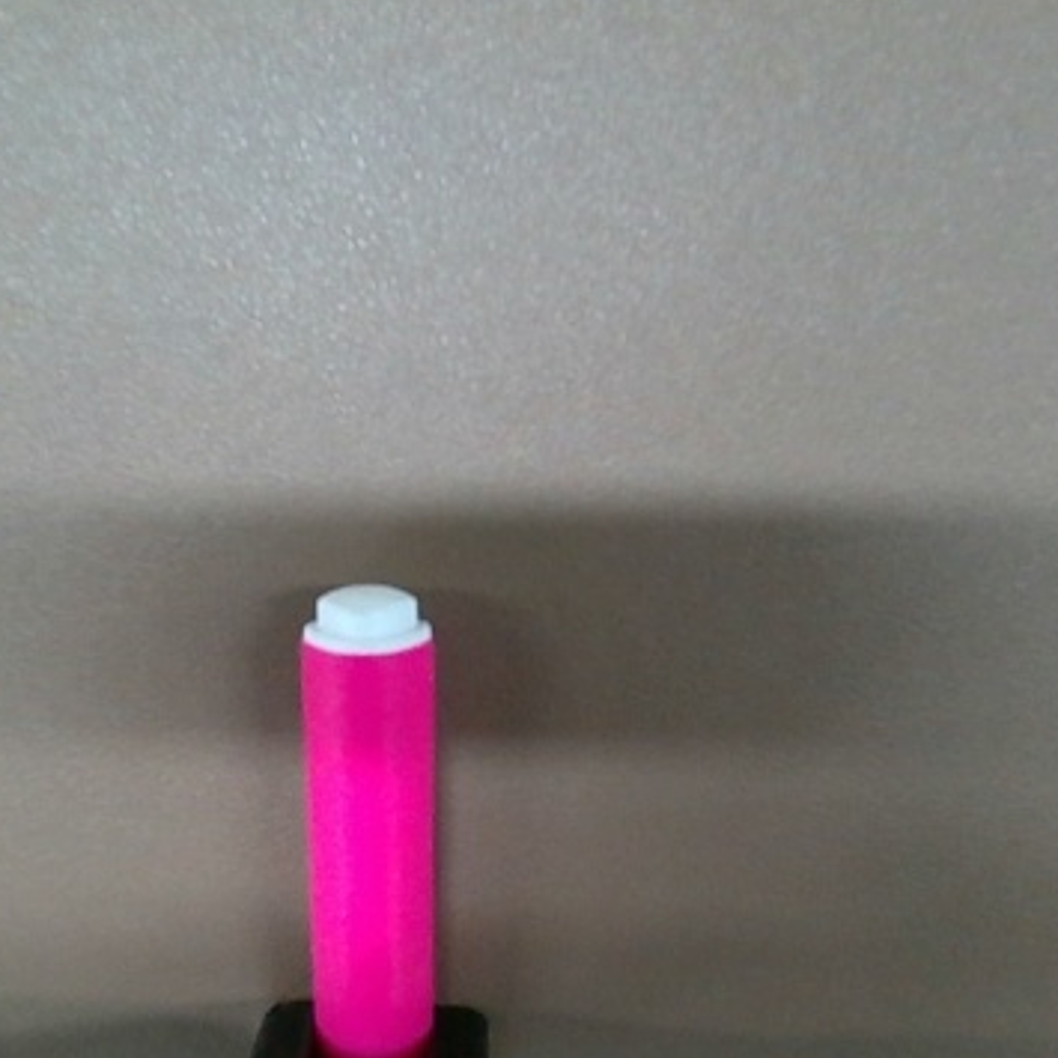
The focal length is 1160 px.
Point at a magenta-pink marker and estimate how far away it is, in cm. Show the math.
Location: (371, 841)
Endpoints: (314, 965), (436, 965)
Size in pixels = 436 − 314 = 122 px
Actual size ≈ 1.5 cm
Depth = focal length × actual size ÷ size in pixels = 1160 × 1.5 ÷ 122 = 14.3 cm
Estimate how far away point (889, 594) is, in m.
0.133
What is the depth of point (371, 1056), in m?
0.142
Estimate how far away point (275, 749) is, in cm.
14.2
